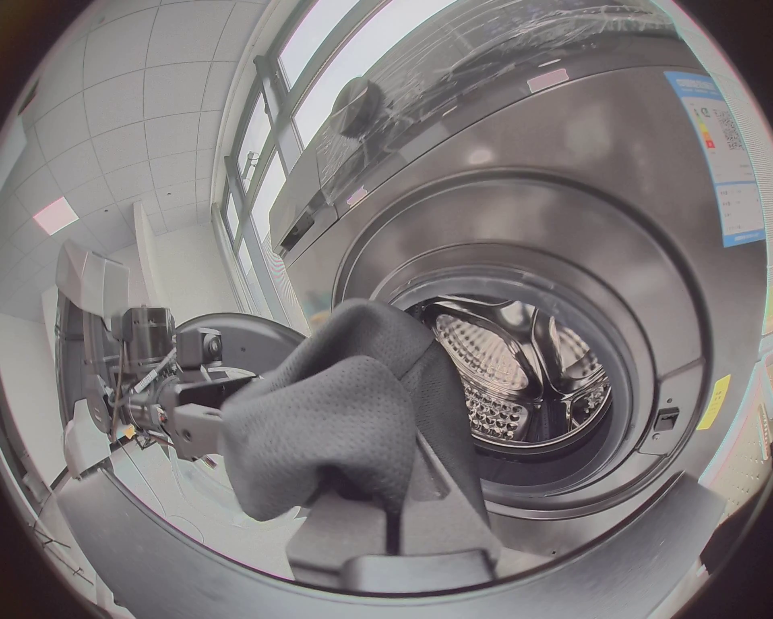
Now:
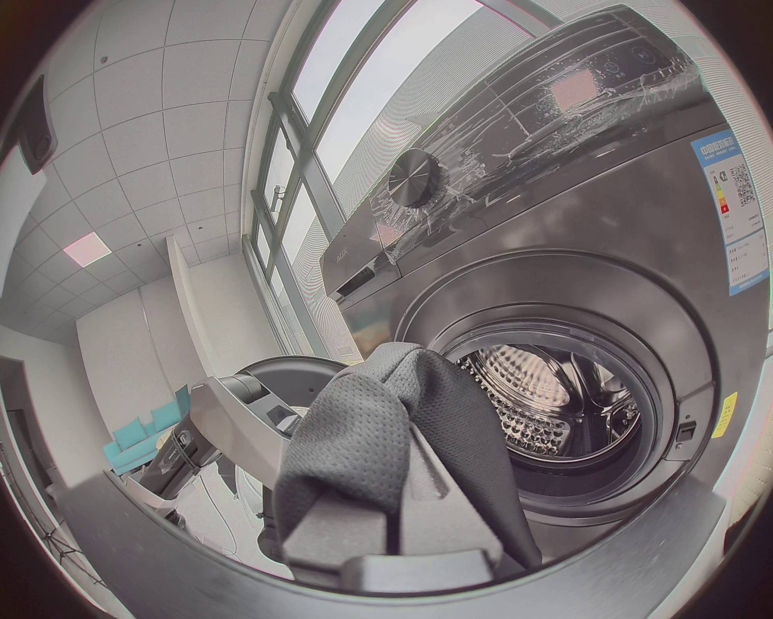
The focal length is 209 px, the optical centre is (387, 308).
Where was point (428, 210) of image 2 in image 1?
[364, 137]
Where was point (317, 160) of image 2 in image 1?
[294, 127]
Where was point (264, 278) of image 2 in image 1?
[231, 251]
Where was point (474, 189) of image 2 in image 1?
[412, 108]
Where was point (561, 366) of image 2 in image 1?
[521, 348]
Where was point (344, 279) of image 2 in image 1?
[287, 230]
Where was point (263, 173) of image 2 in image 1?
[239, 138]
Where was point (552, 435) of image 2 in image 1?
[508, 419]
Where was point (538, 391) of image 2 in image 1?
[496, 374]
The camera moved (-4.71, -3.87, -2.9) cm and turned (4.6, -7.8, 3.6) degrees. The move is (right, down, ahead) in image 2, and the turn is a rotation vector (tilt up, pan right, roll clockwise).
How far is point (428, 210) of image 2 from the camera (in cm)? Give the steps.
In image 1: (364, 137)
Lens distortion: too large to triangulate
Estimated depth ≈ 19.2 cm
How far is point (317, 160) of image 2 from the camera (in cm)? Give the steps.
In image 1: (294, 127)
Lens distortion: too large to triangulate
Estimated depth ≈ 136.1 cm
